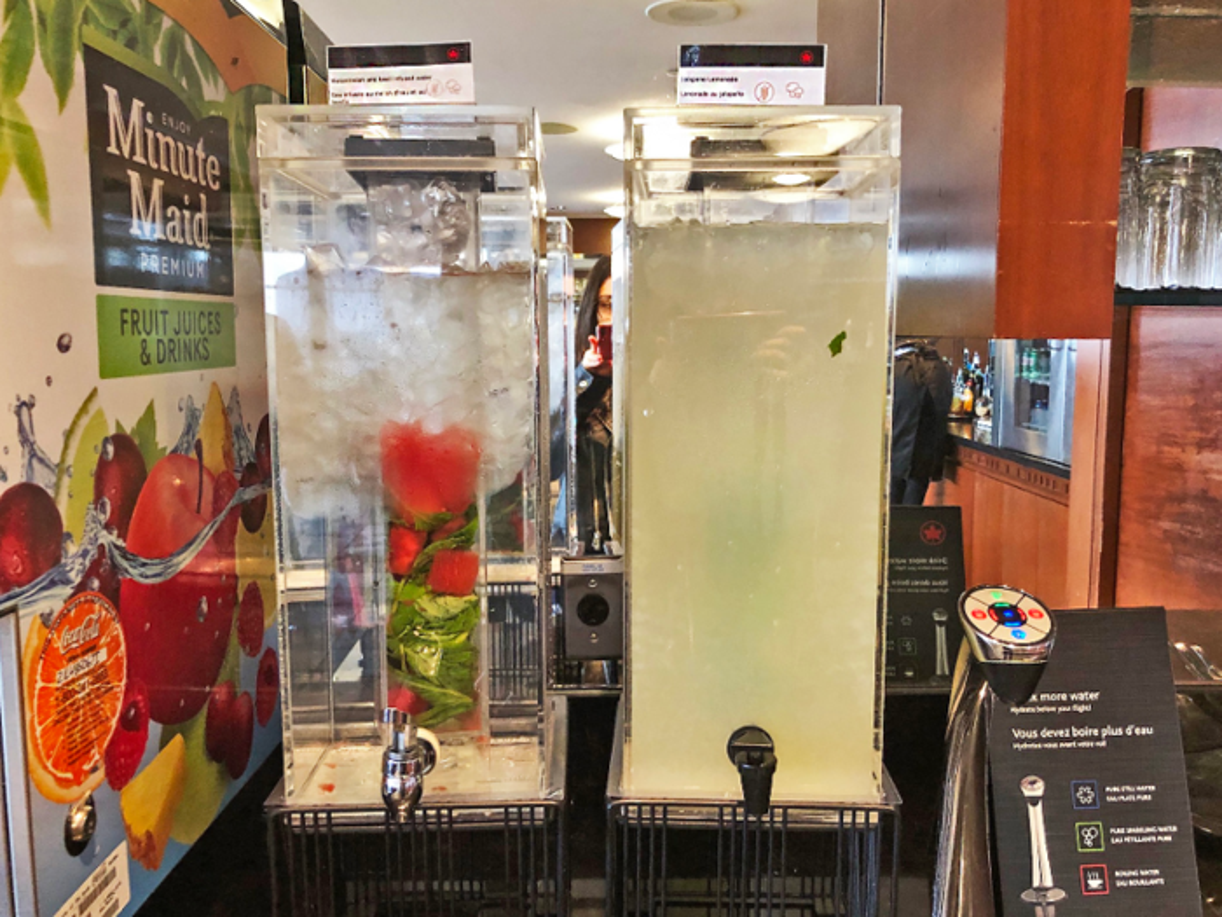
Say whether the watermelon infused water dispenser at (x=405, y=448) is located less than 200 centimetres from the camera that shot this. Return JSON.
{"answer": true}
Say whether the point at (x=817, y=725) is located less than 180 centimetres from the camera that shot this. Return JSON.
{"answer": true}
Say whether the point at (x=772, y=645) is located less than 49 centimetres from the camera that shot this. Return JSON.
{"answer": false}
Say whether the point at (x=702, y=311) is located less than 70 centimetres from the camera that shot this. Return JSON.
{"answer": false}
